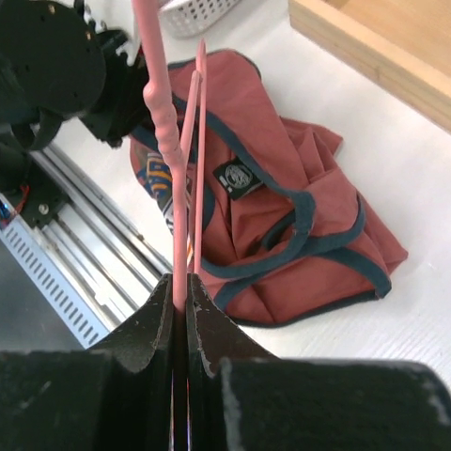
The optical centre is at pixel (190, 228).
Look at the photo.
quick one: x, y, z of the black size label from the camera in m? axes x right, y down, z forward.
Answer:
(0.043, -0.048, 0.353)
